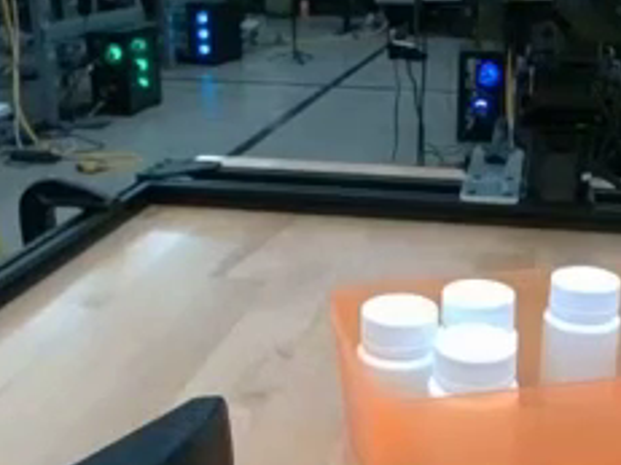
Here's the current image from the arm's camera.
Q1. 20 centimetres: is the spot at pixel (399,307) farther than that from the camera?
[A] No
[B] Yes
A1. [B] Yes

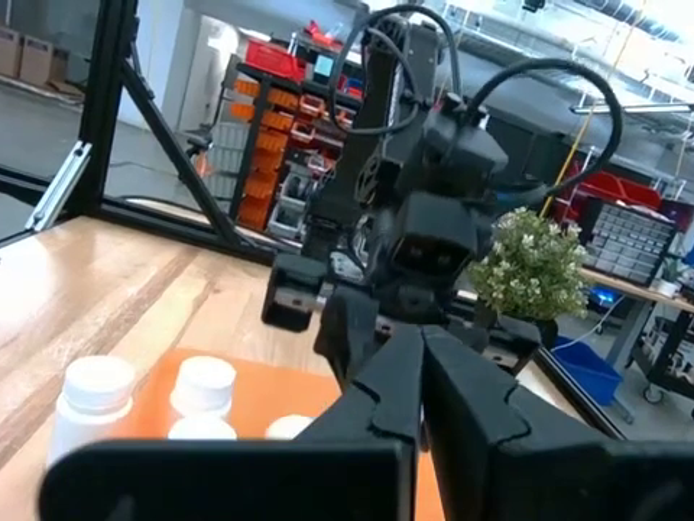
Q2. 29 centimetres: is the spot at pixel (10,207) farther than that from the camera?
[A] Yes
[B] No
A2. [A] Yes

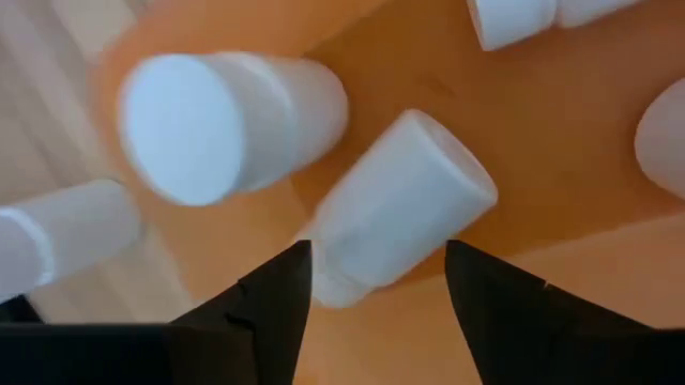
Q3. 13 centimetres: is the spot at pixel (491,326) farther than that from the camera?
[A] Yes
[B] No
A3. [B] No

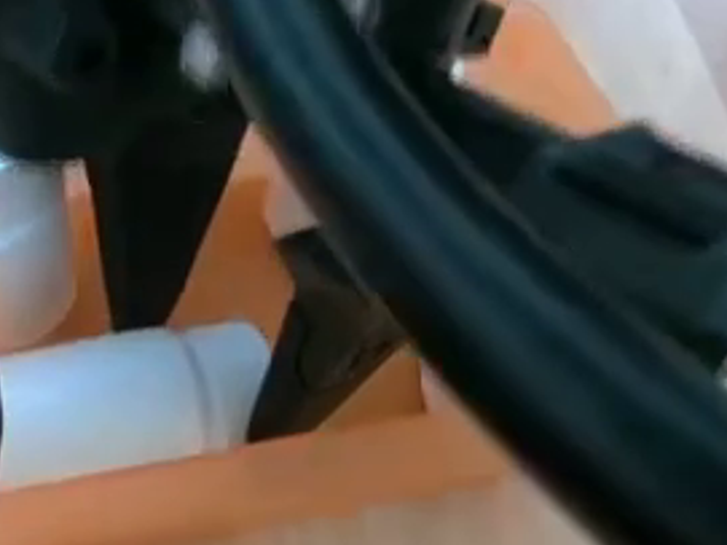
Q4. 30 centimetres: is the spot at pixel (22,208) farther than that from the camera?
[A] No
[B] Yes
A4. [A] No

